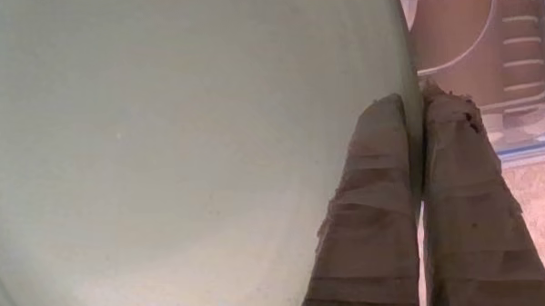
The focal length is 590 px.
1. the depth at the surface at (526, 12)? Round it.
Approx. 36 cm.
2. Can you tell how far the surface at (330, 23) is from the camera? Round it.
Approx. 15 cm.
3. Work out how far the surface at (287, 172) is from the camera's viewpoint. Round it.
Approx. 17 cm.
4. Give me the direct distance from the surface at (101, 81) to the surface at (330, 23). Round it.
Approx. 8 cm.
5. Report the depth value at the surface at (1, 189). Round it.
Approx. 22 cm.
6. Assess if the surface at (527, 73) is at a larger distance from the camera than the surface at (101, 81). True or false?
True.
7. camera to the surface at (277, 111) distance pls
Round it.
Approx. 17 cm.
